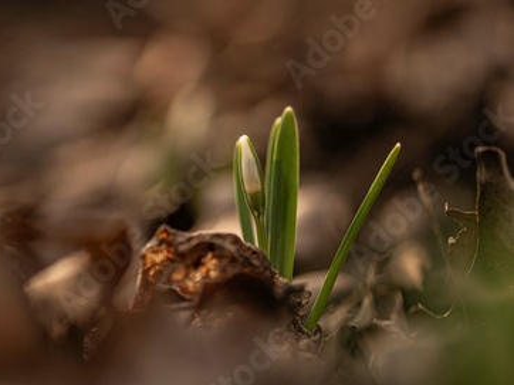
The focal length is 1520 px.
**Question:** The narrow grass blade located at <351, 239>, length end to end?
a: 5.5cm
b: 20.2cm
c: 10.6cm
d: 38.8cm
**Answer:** a

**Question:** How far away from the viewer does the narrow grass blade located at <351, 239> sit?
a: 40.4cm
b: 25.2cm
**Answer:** a

